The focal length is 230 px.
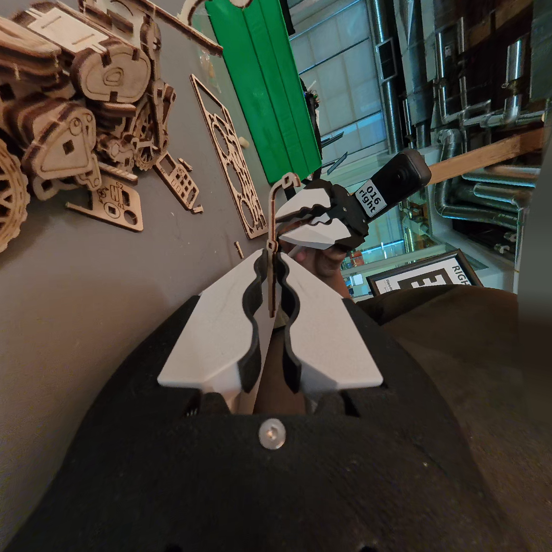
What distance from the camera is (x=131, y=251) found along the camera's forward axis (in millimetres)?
109

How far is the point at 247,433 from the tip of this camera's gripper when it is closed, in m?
0.114

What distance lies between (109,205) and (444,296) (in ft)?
1.300

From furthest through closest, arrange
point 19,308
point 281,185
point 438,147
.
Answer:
point 438,147 > point 281,185 > point 19,308

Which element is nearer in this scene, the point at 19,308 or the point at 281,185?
the point at 19,308

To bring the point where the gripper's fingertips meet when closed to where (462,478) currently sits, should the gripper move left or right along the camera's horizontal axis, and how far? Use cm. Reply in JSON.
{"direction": "right", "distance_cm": 3.8}

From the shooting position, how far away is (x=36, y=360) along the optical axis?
2.66 inches

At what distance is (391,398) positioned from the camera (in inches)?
2.39

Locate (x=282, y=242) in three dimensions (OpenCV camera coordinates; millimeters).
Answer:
(8, -44, 304)

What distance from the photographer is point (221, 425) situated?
0.052 meters

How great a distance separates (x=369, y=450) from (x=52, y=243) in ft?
0.365

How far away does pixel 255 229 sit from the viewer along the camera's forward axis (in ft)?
0.920

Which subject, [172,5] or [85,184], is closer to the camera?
[85,184]

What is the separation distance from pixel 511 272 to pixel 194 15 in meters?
3.378

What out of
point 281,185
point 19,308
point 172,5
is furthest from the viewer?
point 172,5

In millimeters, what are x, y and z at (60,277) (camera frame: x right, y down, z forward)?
(-73, 0, 79)

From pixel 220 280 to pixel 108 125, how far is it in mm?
67

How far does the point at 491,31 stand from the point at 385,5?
2.914m

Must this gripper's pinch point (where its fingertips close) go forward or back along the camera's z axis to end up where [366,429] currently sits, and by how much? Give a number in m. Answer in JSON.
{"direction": "back", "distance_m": 0.102}

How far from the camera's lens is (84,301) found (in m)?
0.084

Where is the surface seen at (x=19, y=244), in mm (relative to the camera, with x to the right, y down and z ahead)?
(-78, -10, 71)

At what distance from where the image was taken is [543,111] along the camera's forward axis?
1.998 meters

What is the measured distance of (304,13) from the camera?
15.258 feet

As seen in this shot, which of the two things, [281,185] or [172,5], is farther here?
[172,5]

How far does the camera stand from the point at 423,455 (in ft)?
0.156

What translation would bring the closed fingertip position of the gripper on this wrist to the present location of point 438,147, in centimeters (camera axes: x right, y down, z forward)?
(244.9, -193.2, 334.2)

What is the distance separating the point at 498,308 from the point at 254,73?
1.550 ft
